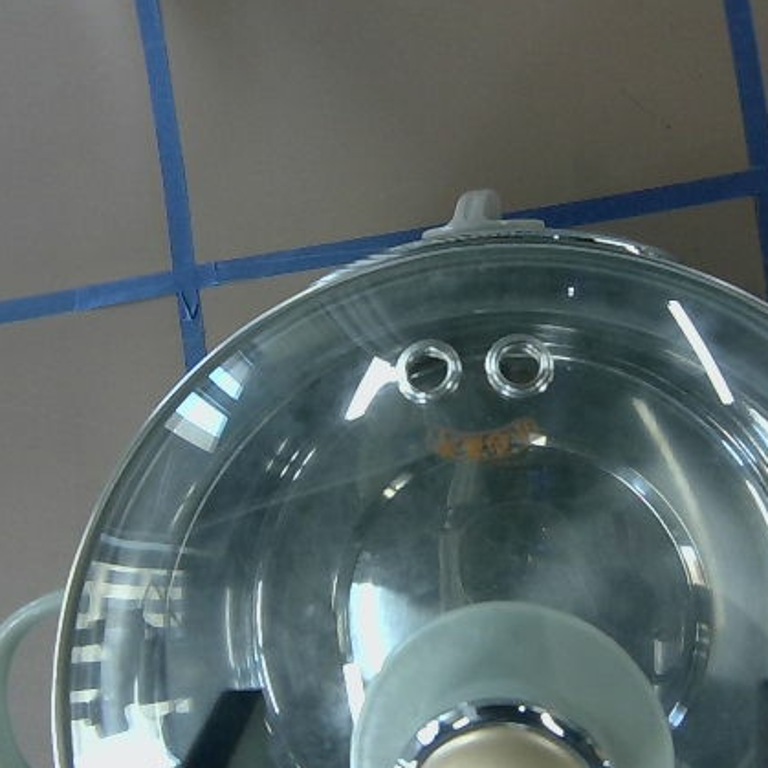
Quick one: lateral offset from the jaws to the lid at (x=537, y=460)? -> right: 1.5cm
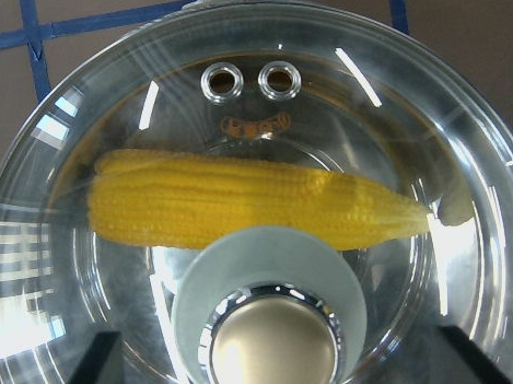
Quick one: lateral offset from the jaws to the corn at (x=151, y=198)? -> left: 5.4cm
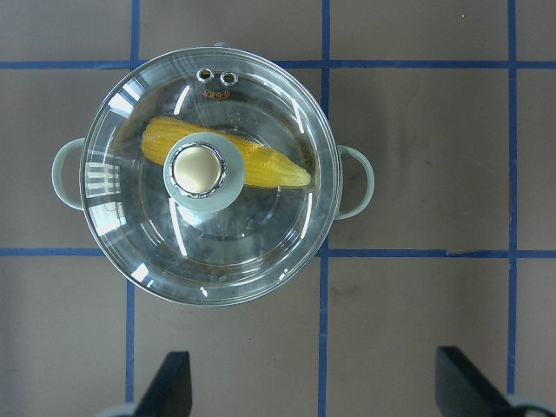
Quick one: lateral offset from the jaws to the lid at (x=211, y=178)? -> left: 6.6cm
